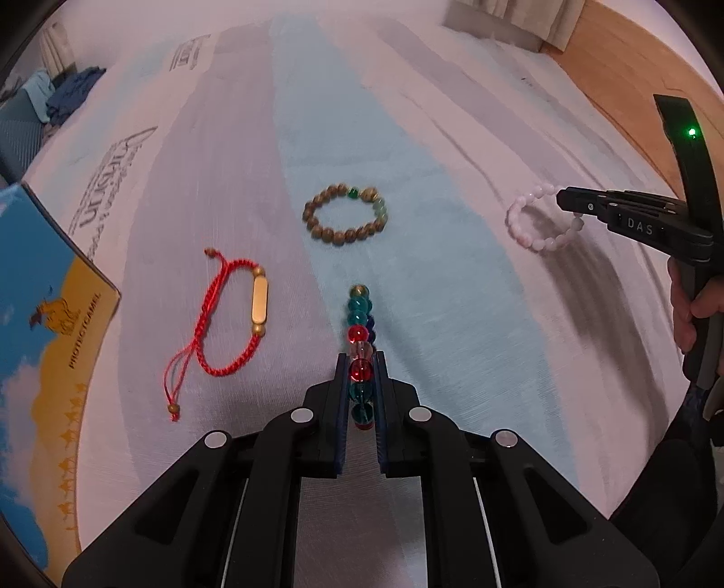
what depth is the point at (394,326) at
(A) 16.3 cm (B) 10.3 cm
A
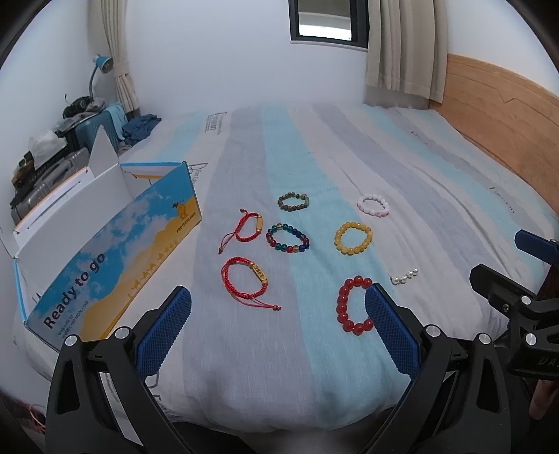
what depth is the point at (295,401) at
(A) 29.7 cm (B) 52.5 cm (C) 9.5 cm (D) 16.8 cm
D
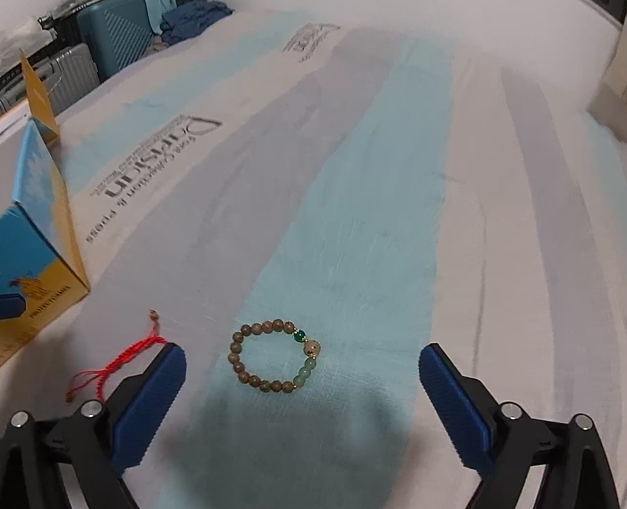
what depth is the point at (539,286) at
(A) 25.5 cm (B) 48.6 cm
A
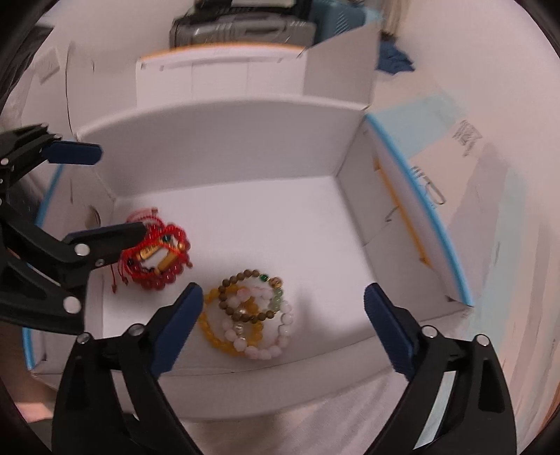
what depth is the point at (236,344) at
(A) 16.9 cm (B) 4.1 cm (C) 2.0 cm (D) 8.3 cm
A
